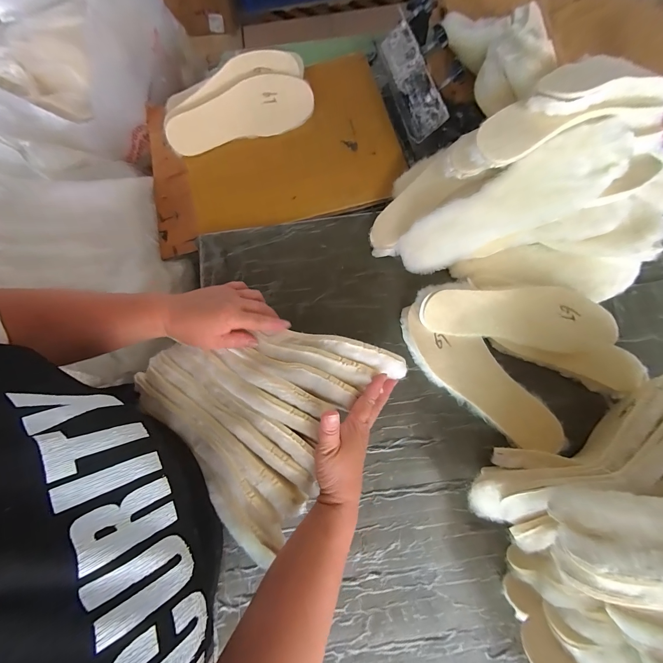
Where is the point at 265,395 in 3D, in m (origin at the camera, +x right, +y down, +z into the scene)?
(-0.082, 0.081, 0.377)

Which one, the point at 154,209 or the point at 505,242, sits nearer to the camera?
the point at 505,242

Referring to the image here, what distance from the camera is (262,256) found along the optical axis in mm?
520

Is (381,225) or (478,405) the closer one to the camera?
(478,405)

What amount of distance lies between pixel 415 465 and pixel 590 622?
8.50 inches

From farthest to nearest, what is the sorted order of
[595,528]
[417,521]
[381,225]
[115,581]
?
[381,225], [417,521], [595,528], [115,581]

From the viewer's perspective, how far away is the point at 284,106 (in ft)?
1.90

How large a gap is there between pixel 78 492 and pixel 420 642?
1.520 feet

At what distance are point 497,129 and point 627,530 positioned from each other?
427mm

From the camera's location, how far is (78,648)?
155 mm

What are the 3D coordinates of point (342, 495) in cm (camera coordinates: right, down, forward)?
(1.2, 17.3, 31.8)

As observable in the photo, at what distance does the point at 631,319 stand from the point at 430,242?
362mm

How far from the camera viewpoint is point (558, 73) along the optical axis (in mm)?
364

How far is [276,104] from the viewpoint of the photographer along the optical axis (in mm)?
576

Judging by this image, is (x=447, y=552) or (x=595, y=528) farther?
(x=447, y=552)

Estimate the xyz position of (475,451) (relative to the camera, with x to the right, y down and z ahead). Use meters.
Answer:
(0.213, 0.178, 0.446)

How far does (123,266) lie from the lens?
49.0 cm

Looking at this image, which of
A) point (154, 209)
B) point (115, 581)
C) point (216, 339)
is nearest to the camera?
point (115, 581)

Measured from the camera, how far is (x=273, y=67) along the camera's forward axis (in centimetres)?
58.2

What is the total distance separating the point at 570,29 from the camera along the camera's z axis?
59.6cm

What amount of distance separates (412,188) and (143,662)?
0.56 m

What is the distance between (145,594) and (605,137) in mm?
613

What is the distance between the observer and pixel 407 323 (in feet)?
1.57
